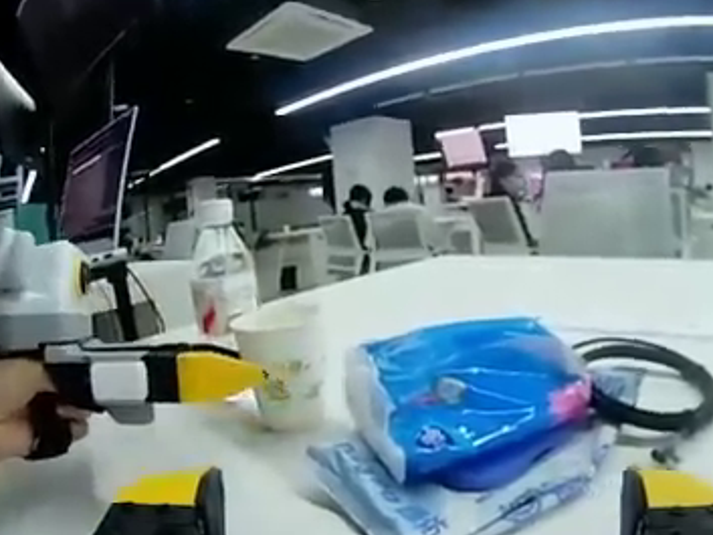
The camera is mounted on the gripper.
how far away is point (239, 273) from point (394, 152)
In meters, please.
approx. 5.038 meters

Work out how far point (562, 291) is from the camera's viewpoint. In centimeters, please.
approx. 64.6 centimeters

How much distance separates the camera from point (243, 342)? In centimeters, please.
approx. 28.9 centimeters

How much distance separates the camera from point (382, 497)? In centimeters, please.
approx. 18.7 centimeters

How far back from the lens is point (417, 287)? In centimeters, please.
approx. 81.8 centimeters

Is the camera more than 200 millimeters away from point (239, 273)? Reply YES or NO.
YES

